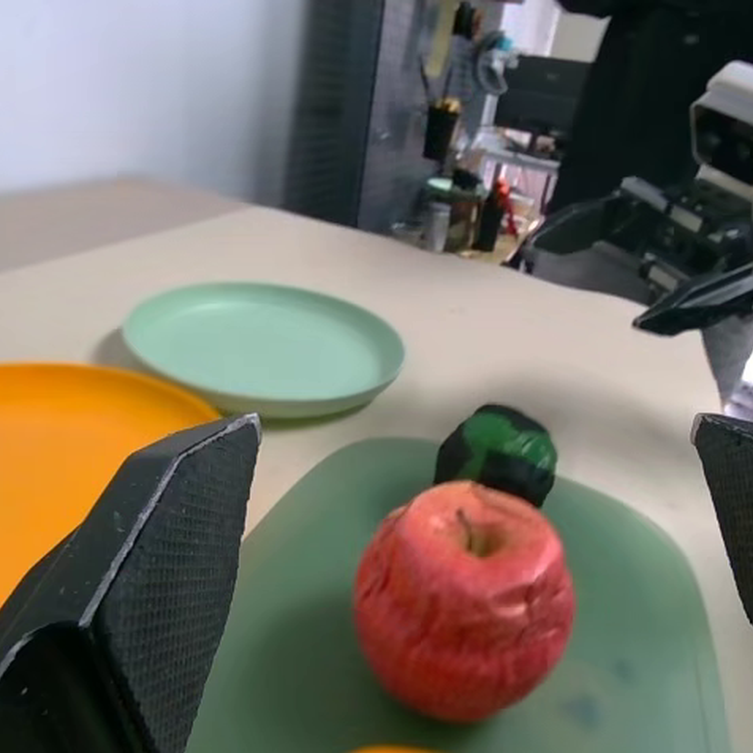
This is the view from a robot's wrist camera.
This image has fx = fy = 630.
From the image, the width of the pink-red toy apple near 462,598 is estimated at 7.4 cm.
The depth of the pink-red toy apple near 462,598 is 18.7 cm.
